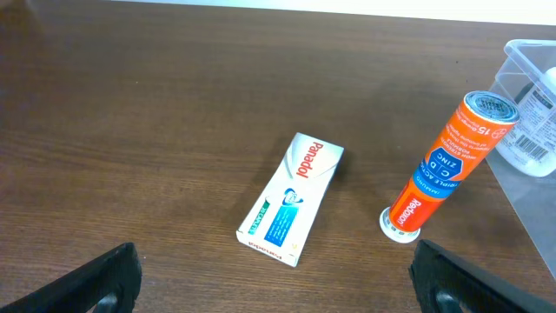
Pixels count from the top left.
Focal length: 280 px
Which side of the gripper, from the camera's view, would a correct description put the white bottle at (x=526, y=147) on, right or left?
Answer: right
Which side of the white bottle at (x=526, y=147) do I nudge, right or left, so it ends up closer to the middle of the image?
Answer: right
